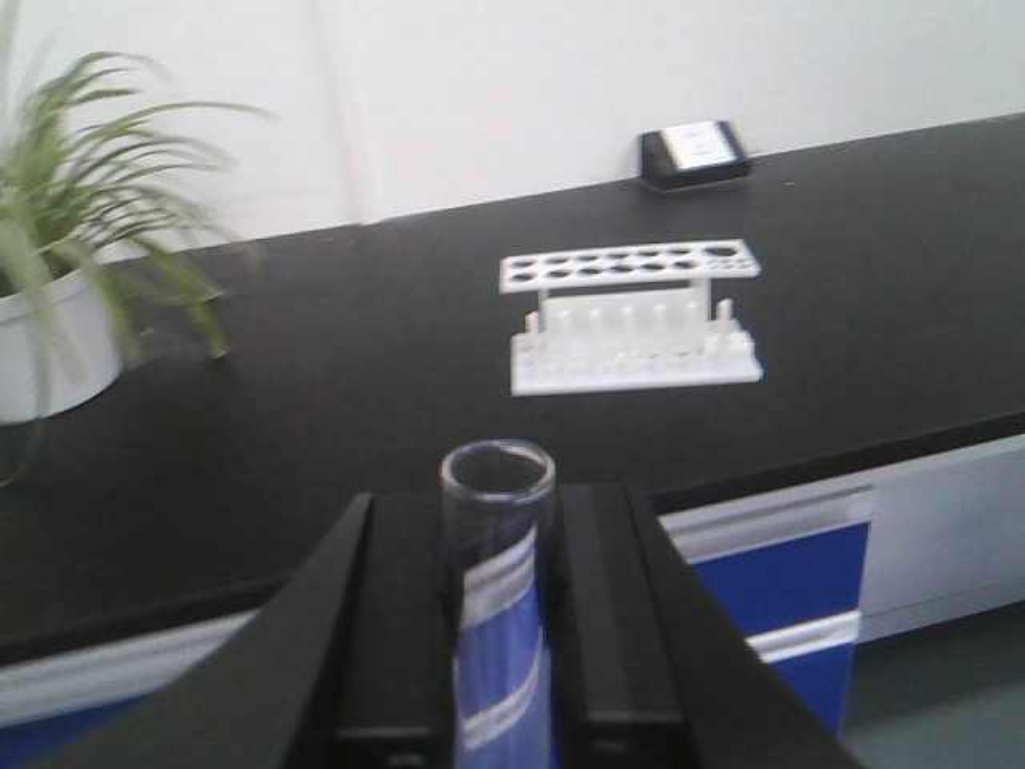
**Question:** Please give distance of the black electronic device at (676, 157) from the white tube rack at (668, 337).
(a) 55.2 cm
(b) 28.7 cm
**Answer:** (a)

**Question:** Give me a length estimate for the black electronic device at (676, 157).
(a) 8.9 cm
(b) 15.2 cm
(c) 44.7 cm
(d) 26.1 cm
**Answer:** (b)

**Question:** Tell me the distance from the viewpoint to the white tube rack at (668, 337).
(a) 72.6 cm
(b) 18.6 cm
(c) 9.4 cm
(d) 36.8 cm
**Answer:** (a)

